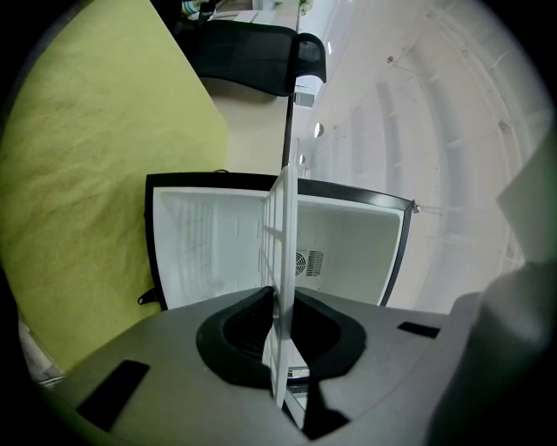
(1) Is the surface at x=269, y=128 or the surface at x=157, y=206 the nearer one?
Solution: The nearer one is the surface at x=157, y=206.
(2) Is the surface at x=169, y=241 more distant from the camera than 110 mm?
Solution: Yes.
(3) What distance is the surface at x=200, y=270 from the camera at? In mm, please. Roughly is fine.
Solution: 274 mm from the camera.
